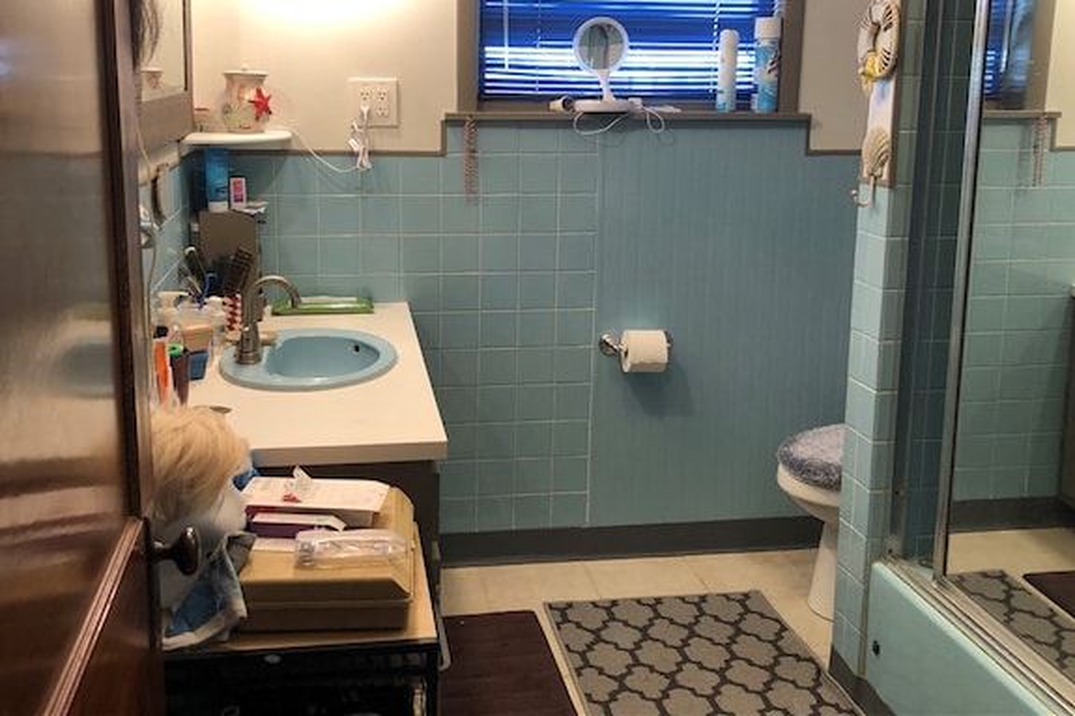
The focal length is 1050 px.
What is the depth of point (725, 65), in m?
2.975
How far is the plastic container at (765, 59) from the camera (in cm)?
296.9
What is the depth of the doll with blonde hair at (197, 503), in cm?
143.6
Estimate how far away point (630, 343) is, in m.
3.053
